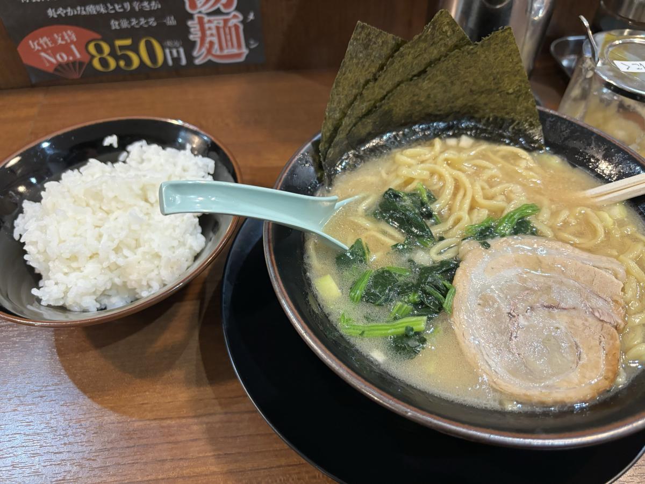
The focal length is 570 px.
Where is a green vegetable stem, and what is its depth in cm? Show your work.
Position in the image: (382, 327)
Endpoints: (341, 329), (425, 325)
Span in the image = √((425 − 341)² + (329 − 325)²) = 84 px
True span ≈ 4.1 cm
Distance from the camera = focal length × true span ÷ span in the image = 570 × 4.1 ÷ 84 = 27.8 cm
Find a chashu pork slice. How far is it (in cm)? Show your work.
Position in the image: (539, 318)
Endpoints: (462, 258), (615, 375)
Span in the image = √((615 − 462)² + (375 − 258)²) = 193 px
True span ≈ 9.2 cm
Distance from the camera = focal length × true span ÷ span in the image = 570 × 9.2 ÷ 193 = 27.2 cm
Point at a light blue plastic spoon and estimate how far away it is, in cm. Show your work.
Position in the image: (252, 203)
Endpoints: (159, 191), (358, 197)
Span in the image = √((358 − 159)² + (197 − 191)²) = 199 px
True span ≈ 9.9 cm
Distance from the camera = focal length × true span ÷ span in the image = 570 × 9.9 ÷ 199 = 28.4 cm
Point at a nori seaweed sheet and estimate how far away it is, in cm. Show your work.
Position in the image: (461, 93)
Endpoints: (348, 135), (528, 79)
Span in the image = √((528 − 348)² + (135 − 79)²) = 189 px
True span ≈ 11.4 cm
Distance from the camera = focal length × true span ÷ span in the image = 570 × 11.4 ÷ 189 = 34.4 cm
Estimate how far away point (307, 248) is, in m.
0.31
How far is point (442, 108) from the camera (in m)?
0.36
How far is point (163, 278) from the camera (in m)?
0.31
